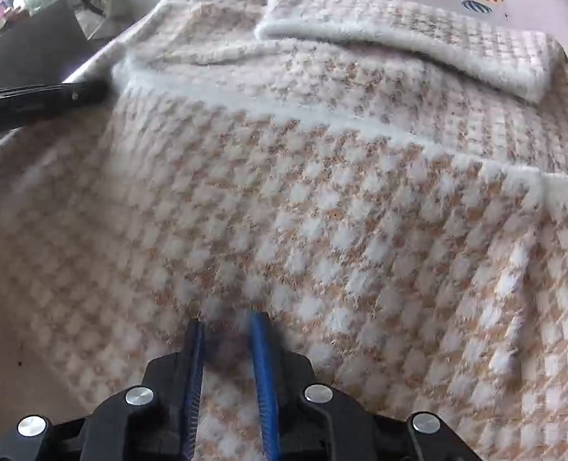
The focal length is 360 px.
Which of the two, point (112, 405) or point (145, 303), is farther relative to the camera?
point (145, 303)

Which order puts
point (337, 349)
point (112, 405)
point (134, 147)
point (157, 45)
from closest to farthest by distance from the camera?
point (112, 405)
point (337, 349)
point (134, 147)
point (157, 45)

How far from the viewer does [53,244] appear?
6.23 inches

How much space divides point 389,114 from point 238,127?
0.075 meters

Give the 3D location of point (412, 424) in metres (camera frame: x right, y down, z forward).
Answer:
(0.031, 0.043, 0.069)

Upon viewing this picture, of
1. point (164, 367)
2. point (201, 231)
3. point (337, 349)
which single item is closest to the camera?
point (164, 367)

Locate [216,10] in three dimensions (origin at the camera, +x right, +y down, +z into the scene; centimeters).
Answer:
(-5.0, -19.0, 26.0)

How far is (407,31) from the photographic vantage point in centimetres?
18.9

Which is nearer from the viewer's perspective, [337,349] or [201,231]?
[337,349]

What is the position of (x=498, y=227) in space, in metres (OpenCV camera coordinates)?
(0.089, -0.002, 0.127)

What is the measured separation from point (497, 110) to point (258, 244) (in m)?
0.156

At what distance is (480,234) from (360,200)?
52mm

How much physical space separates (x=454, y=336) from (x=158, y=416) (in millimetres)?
106

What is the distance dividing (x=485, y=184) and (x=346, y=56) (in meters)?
0.110

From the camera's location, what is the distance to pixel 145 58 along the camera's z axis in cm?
22.7

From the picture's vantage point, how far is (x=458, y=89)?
179 millimetres

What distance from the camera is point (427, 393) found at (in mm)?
113

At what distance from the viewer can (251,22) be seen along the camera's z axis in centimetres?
25.5

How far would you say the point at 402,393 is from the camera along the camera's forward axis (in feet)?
0.376

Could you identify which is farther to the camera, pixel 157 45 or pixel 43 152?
pixel 157 45

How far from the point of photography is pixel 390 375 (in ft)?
0.384

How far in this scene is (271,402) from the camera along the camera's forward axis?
3.05 inches

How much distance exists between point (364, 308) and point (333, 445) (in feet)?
0.215
